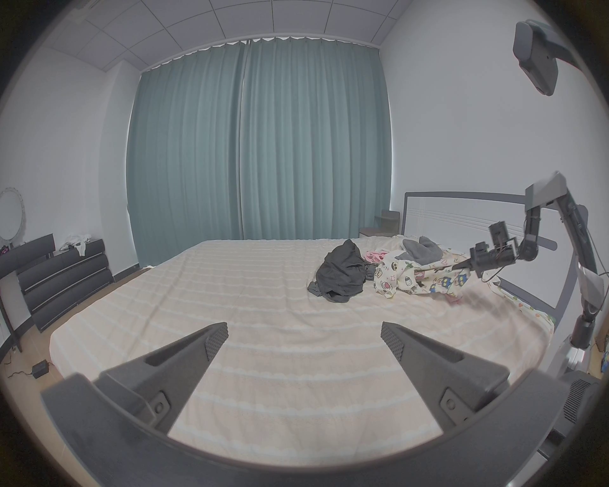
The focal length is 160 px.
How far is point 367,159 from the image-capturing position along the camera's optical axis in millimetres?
1652

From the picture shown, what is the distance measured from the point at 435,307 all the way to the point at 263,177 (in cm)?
170.0

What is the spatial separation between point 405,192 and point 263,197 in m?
1.455

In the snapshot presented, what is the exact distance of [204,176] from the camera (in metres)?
1.535

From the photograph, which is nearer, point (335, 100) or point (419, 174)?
point (419, 174)

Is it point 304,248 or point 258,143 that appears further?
point 258,143

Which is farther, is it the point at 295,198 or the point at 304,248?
the point at 295,198

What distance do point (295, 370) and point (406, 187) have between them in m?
1.755

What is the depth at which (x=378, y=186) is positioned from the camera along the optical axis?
174.9cm

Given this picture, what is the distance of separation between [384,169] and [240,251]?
1.743m

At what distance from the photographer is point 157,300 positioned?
49.3 cm

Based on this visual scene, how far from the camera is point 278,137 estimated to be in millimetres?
1502

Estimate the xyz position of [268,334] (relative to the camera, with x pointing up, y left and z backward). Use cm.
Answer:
(-24.8, 9.5, -40.7)

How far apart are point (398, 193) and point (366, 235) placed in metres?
0.582

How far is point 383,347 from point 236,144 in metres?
1.935

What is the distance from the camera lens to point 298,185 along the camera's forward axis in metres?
1.642

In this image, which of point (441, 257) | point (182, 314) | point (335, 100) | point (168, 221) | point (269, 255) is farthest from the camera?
point (168, 221)

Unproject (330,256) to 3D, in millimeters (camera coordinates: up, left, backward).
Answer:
(-61, -128, -795)

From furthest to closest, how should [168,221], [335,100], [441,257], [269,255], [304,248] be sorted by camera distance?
[168,221]
[335,100]
[304,248]
[269,255]
[441,257]

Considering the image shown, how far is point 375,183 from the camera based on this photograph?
5.684ft

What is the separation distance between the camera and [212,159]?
149.4 cm

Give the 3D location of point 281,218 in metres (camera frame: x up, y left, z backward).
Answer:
(0.269, 0.239, -1.714)

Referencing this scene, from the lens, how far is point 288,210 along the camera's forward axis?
169.9 cm
